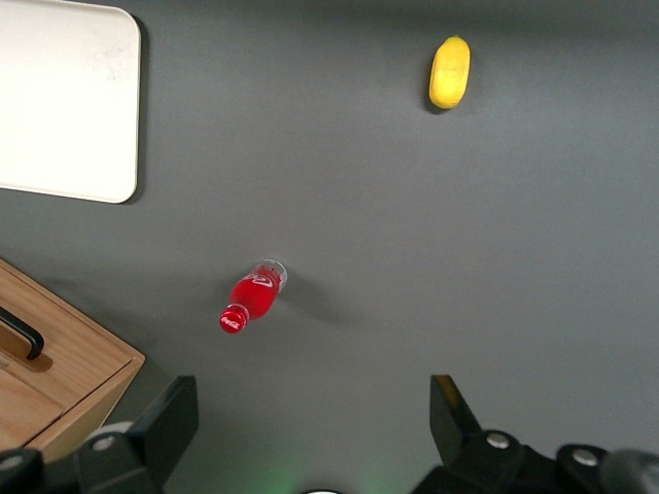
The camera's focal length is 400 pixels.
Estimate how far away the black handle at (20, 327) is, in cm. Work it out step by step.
Actual span ≈ 6.6 cm
Opposite edges: (9, 312), (39, 354)
Apparent span = √((39 − 9)² + (354 − 312)²) = 52 px
Distance = focal length × actual span / apparent span = 400 × 6.6 / 52 = 50.8 cm
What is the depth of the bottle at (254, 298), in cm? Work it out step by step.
Actual span ≈ 5.1 cm
Opposite edges: (238, 282), (266, 311)
Apparent span = √((266 − 238)² + (311 − 282)²) = 40 px
Distance = focal length × actual span / apparent span = 400 × 5.1 / 40 = 51.0 cm
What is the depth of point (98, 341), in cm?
61.1
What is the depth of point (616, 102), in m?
0.540
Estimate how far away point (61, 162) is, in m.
0.591
